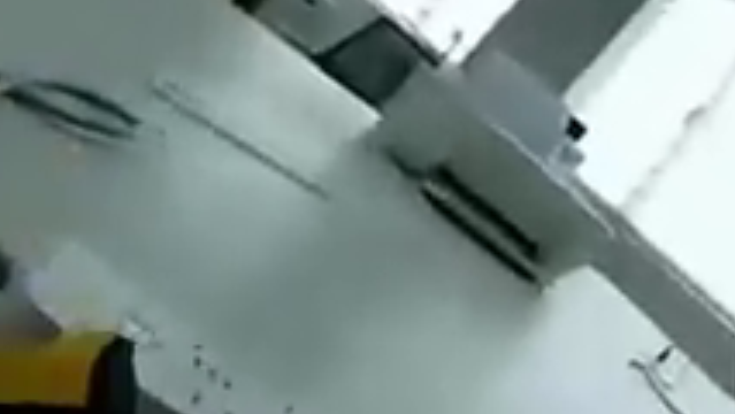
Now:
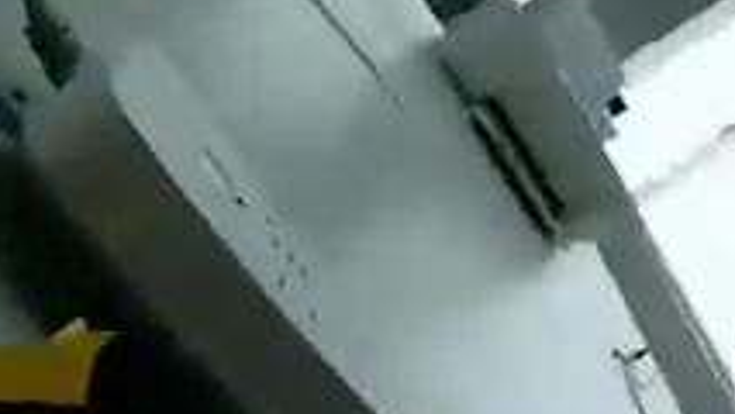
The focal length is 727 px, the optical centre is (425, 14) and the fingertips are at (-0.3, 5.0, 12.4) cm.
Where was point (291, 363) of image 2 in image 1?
out of view
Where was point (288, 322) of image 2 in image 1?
out of view
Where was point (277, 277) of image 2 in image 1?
[193, 396]
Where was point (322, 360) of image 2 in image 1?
out of view
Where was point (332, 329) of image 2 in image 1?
out of view
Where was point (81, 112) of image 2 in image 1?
[16, 318]
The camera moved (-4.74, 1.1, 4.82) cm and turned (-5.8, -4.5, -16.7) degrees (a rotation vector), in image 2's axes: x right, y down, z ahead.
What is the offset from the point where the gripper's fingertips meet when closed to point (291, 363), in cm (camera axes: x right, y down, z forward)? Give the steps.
Same point in image 1: out of view, so can't triangulate
Estimated depth ≈ 15.0 cm
Right of the camera ≈ -3.1 cm
Down from the camera ≈ 8.0 cm
Offset = (right, down, depth) - fingertips = (-3.1, 8.0, 15.0) - (-0.3, 5.0, 12.4) = (-2.8, 3.0, 2.6) cm
Is that point where the fingertips would close? no
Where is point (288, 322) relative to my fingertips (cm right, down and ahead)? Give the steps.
Same point in image 1: out of view, so can't triangulate
Estimated depth ≈ 14.8 cm
Right of the camera ≈ -3.0 cm
Down from the camera ≈ 6.8 cm
Offset = (right, down, depth) - fingertips = (-3.0, 6.8, 14.8) - (-0.3, 5.0, 12.4) = (-2.7, 1.8, 2.4) cm
Is that point where the fingertips would close? no
